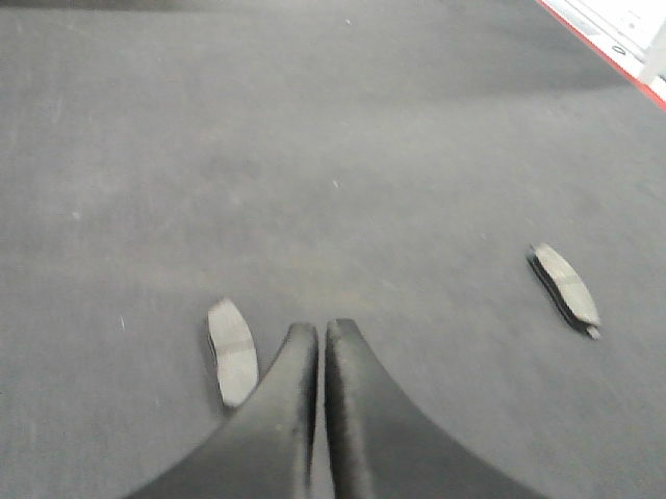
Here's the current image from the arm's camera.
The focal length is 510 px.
How far from the camera would you say the spot at (x=16, y=274) is in cm? Just the number. Answer: 45.5
What's the straight distance from the spot at (x=495, y=34) over to the spot at (x=507, y=372) in cm? Just the number. Answer: 69.7
Does the spot at (x=507, y=372) appear closer to the camera than the spot at (x=495, y=34) in this picture? True or false? Answer: true
Which is closer to the camera if you compare the spot at (x=76, y=413) and the spot at (x=159, y=320)? Answer: spot at (x=76, y=413)
Looking at this photo, would you say the spot at (x=573, y=303) is nearer to the camera than the spot at (x=280, y=115)? True or false? Answer: true
